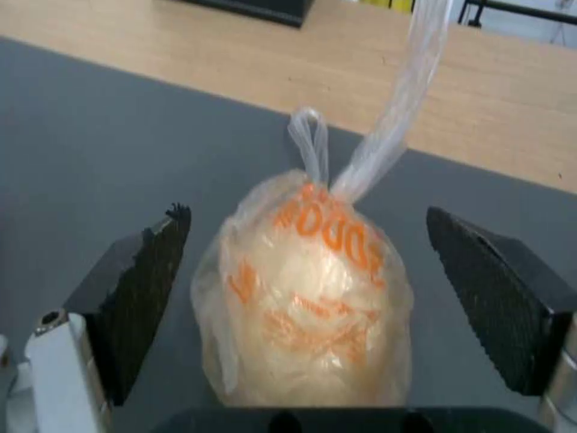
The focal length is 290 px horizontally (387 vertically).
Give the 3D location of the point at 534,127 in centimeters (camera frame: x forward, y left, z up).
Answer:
(26.4, -22.3, 6.0)

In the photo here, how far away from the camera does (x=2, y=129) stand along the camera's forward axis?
211mm

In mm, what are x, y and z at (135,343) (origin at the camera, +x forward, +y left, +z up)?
(82, 43, -27)

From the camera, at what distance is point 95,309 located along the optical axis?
0.227 ft

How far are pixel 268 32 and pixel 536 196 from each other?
28.2 cm

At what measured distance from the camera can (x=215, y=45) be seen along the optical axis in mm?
310

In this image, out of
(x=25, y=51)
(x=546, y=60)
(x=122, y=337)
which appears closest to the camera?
(x=122, y=337)

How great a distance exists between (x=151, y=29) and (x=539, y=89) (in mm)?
420

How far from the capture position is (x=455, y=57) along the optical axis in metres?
0.34

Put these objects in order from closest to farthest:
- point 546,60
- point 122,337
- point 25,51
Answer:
1. point 122,337
2. point 25,51
3. point 546,60

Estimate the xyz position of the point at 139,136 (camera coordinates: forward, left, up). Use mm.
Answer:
(218, 112, 44)

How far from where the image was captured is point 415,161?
0.734 feet

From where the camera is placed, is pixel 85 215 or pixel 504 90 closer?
pixel 85 215

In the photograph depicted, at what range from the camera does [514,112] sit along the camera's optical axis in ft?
0.91

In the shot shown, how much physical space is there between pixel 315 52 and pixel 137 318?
0.951 feet

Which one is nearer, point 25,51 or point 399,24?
point 25,51

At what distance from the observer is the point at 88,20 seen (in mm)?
321

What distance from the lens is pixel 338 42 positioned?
1.100ft

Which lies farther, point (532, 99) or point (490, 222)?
point (532, 99)

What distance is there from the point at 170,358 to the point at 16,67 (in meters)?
0.27

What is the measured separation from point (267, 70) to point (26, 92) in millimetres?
203

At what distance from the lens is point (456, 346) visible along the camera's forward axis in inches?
5.81

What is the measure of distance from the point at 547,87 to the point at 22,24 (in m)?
0.56
